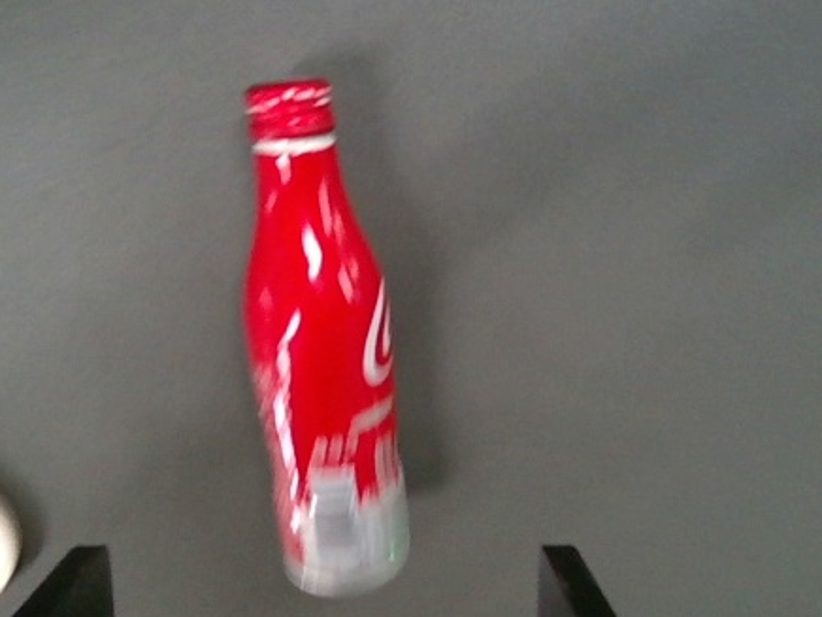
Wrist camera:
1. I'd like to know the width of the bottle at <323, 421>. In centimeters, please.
4.9 centimetres
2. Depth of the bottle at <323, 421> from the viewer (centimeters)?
24.7 centimetres
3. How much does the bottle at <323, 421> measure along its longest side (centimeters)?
18.5 centimetres
